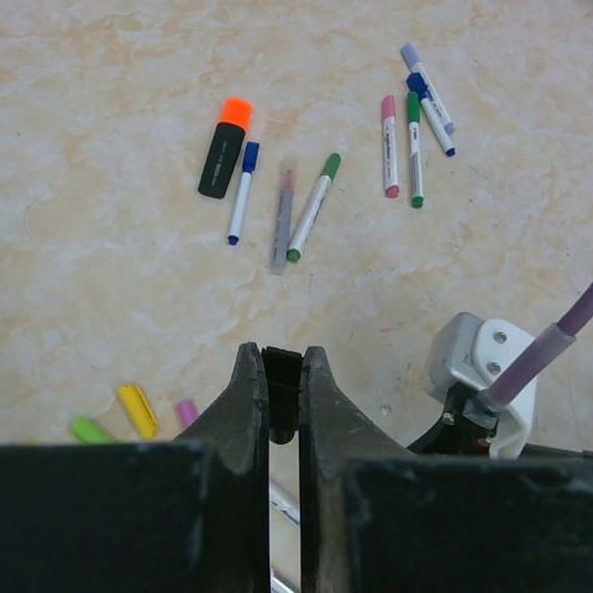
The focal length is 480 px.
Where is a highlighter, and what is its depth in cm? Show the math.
Pixel: (235, 117)
Edge pixels: (212, 143), (240, 152)
Apparent size = √((240 − 212)² + (152 − 143)²) = 29 px
Physical size ≈ 2.6 cm
Distance = focal length × physical size ÷ apparent size = 480 × 2.6 ÷ 29 = 43.0 cm
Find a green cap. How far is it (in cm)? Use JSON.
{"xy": [334, 161], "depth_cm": 45.7}
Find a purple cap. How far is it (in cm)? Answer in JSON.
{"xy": [408, 52], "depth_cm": 53.7}
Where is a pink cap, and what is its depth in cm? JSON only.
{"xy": [388, 104], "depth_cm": 50.0}
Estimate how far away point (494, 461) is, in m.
0.034
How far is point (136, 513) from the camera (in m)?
0.032
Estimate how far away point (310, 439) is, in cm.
8.1
